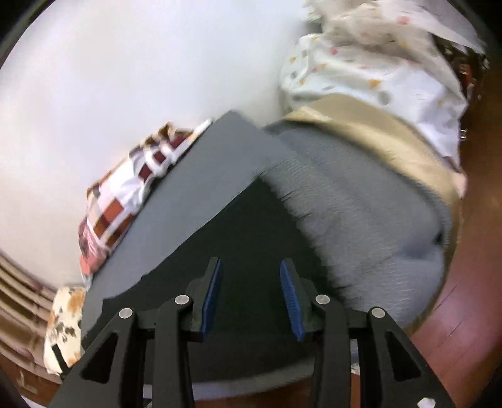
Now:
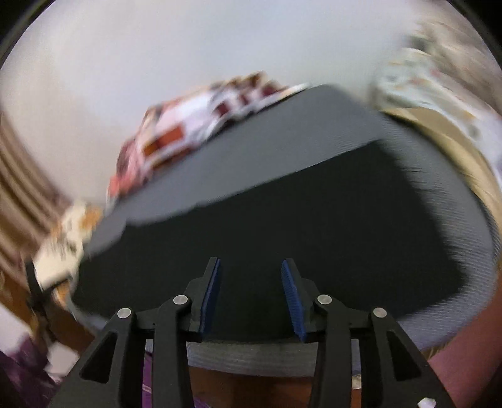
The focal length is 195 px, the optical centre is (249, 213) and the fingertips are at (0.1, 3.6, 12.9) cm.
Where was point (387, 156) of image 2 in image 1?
[270, 187]
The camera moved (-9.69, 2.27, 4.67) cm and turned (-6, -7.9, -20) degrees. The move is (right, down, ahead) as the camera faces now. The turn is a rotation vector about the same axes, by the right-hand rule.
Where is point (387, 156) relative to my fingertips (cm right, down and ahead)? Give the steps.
In image 1: (270, 187)
Lens distortion: too large to triangulate
Estimated depth ~ 17.7 cm
Right of the camera ~ 16.1 cm
Down from the camera ~ -6.7 cm
Offset = (right, down, depth) - fingertips = (16.1, -6.7, 17.7) - (0.1, 3.6, 12.9) = (16.0, -10.3, 4.8) cm
Would the fingertips close on that exact spot? no
